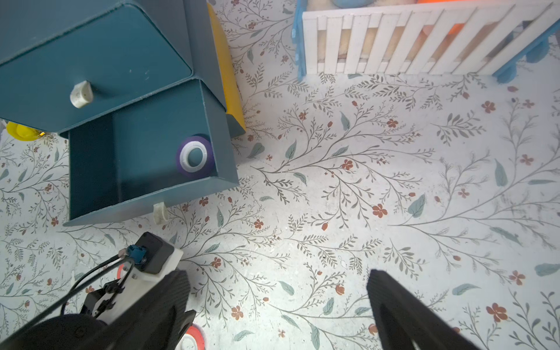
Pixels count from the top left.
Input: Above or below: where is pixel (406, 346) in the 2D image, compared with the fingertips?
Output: Below.
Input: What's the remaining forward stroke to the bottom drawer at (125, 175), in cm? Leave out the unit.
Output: 18.8
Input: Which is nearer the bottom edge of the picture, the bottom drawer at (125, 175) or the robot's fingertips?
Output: The robot's fingertips.
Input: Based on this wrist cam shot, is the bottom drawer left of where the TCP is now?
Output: Yep.
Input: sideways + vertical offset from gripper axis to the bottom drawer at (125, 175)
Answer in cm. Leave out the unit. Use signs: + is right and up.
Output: -22.4, -4.5
